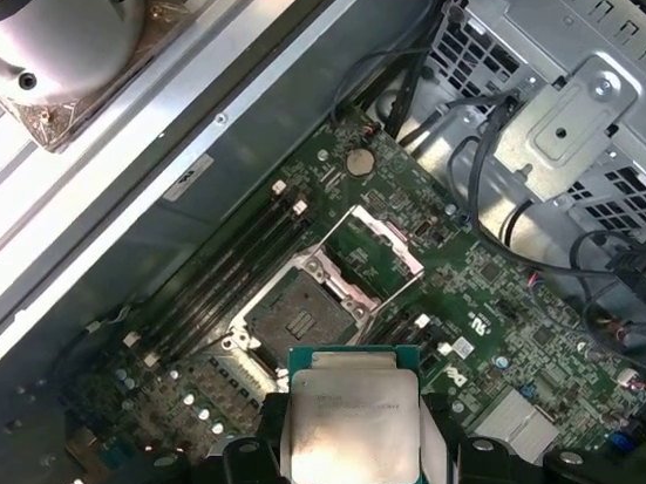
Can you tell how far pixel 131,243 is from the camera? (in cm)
24.1 centimeters

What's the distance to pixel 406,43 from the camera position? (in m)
0.340 meters

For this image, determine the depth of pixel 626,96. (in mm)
255 millimeters

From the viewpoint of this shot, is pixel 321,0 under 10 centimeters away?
No

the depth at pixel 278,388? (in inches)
13.0 inches

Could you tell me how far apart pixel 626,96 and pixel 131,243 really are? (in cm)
28.2 centimeters

